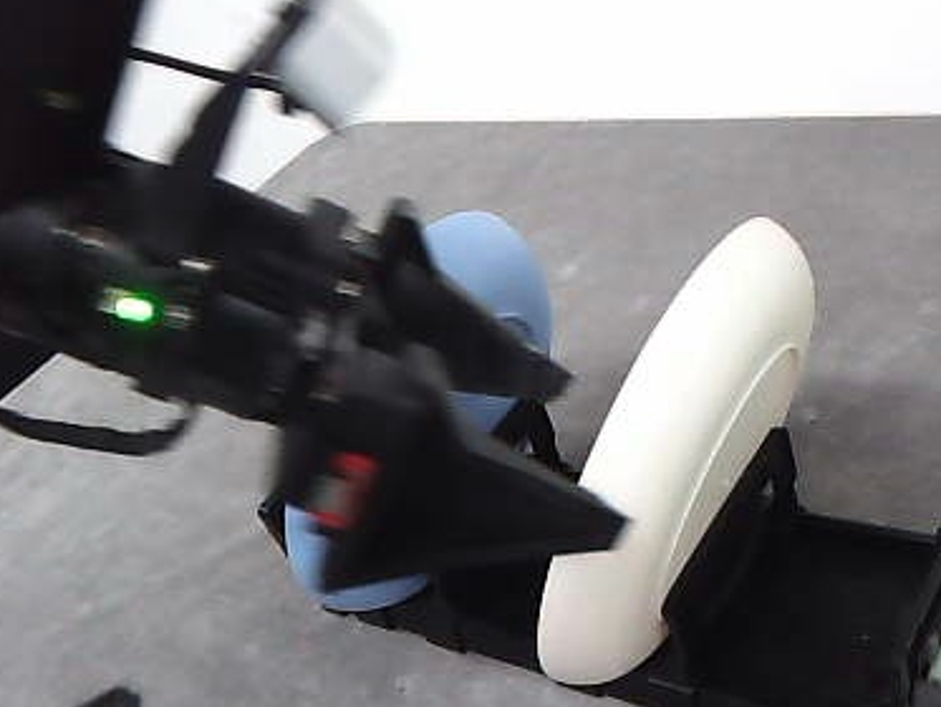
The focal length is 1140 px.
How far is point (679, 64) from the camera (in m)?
0.861
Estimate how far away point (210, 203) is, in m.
0.310
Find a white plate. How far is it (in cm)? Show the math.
Pixel: (697, 440)
Edges: (552, 674), (793, 239)
Span in the image = √((793 − 552)² + (674 − 239)²) = 497 px
Actual span ≈ 17.7 cm
Distance = focal length × actual span / span in the image = 1140 × 17.7 / 497 = 40.6 cm
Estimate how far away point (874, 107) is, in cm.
79.5
